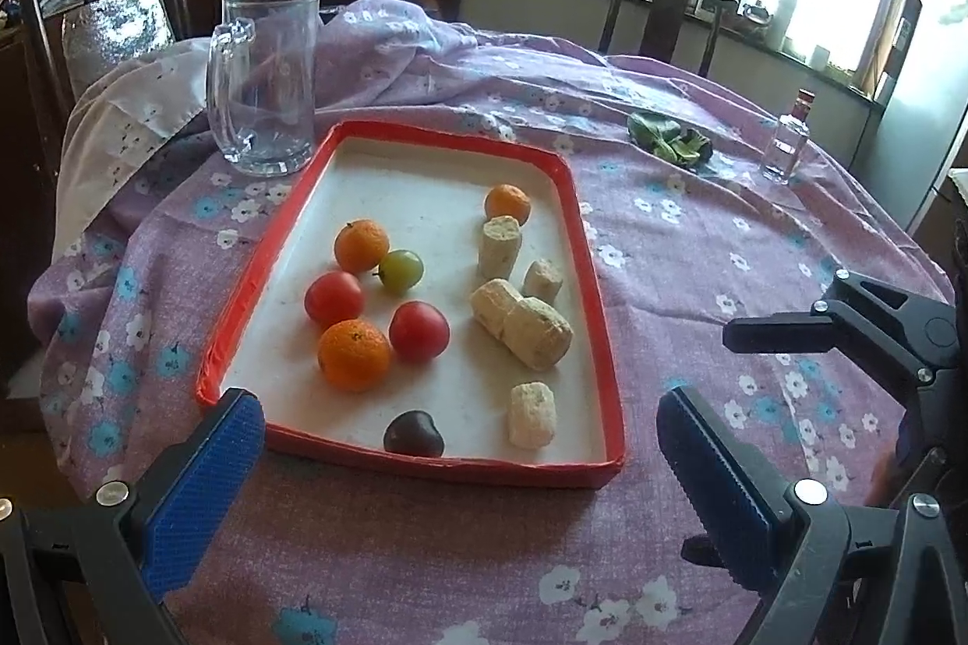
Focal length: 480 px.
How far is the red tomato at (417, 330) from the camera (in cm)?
25.5
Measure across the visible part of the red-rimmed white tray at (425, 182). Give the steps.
Actual size ~ 21.5 cm
Opposite edges: (243, 274), (607, 331)
Size in the image = sqrt((607 - 243)**2 + (331 - 274)**2) = 368 px
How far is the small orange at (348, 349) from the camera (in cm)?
23.7
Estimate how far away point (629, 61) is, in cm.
95.0
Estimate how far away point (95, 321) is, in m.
0.244
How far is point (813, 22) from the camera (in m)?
1.355
